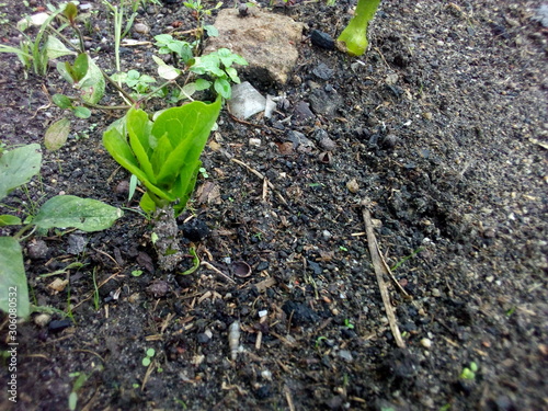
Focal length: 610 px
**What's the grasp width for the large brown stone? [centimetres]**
Approximately 8.3 centimeters.

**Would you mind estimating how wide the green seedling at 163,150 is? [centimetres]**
Roughly 8.0 centimeters.

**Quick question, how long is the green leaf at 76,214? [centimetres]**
Estimated 5.5 centimeters.

